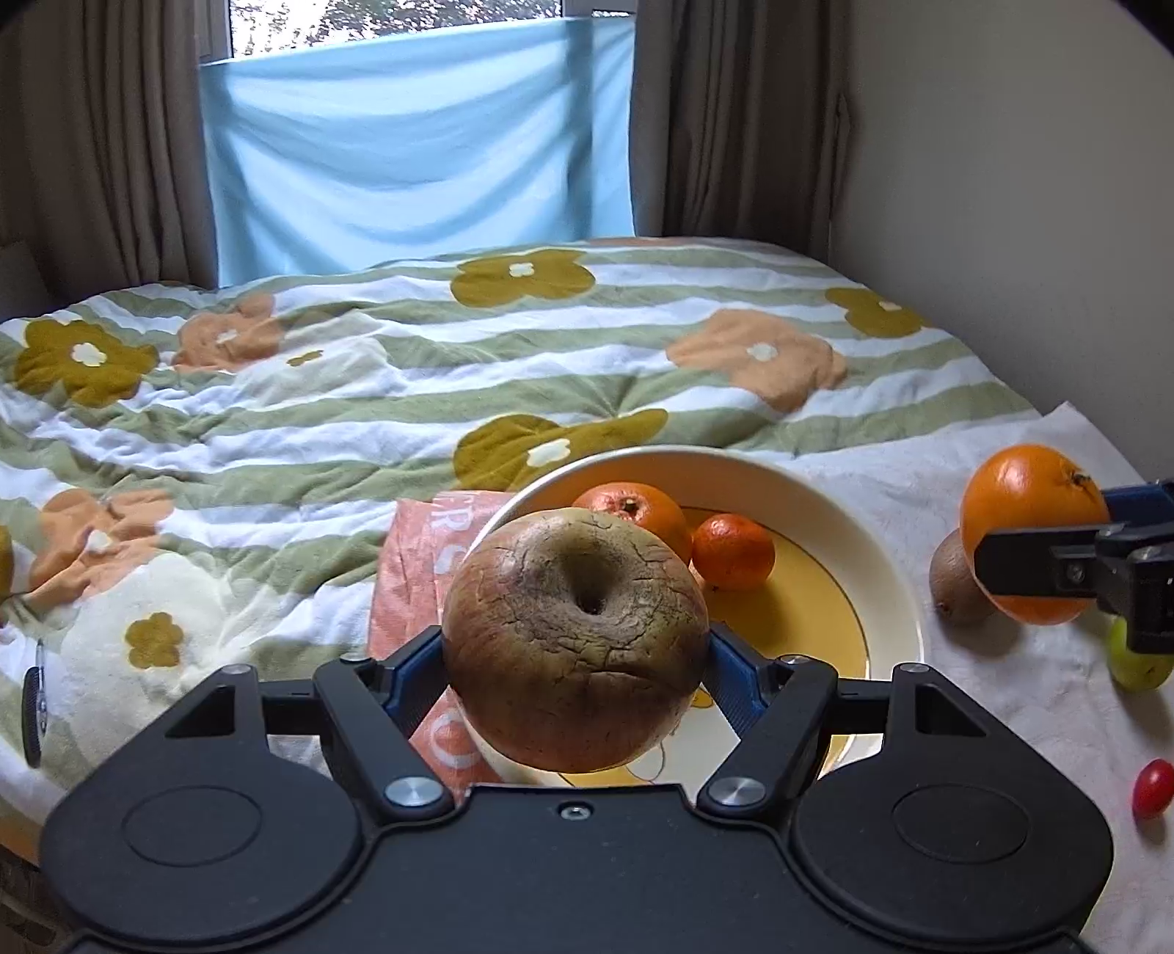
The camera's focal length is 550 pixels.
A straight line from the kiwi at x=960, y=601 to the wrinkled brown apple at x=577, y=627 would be two hundred eighteen millimetres long.
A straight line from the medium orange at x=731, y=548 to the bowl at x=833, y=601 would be sixty-two millimetres long.
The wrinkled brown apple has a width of sixty millimetres.
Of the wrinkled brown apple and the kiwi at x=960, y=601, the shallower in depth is the wrinkled brown apple.
